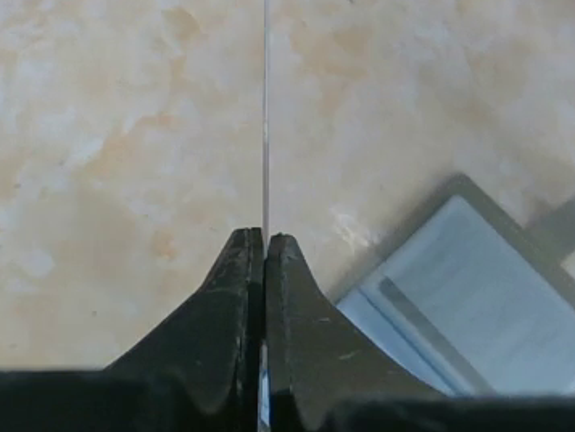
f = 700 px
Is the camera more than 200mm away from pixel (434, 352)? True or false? True.
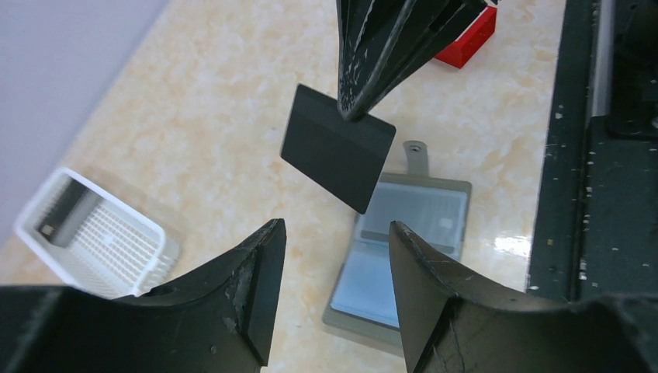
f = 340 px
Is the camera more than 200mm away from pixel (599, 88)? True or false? True.
